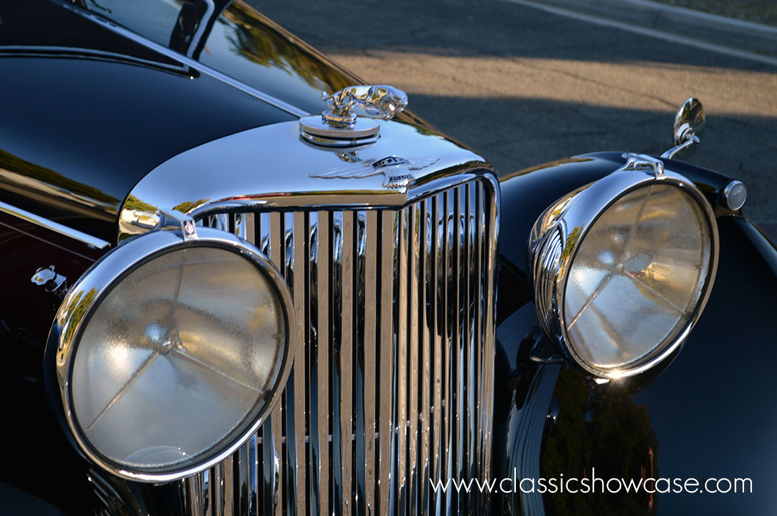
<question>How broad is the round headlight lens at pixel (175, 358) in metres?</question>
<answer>approximately 0.27 m</answer>
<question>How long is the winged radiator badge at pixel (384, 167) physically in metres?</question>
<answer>approximately 0.15 m</answer>
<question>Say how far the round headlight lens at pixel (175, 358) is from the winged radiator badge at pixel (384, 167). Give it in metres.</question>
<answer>approximately 0.32 m</answer>
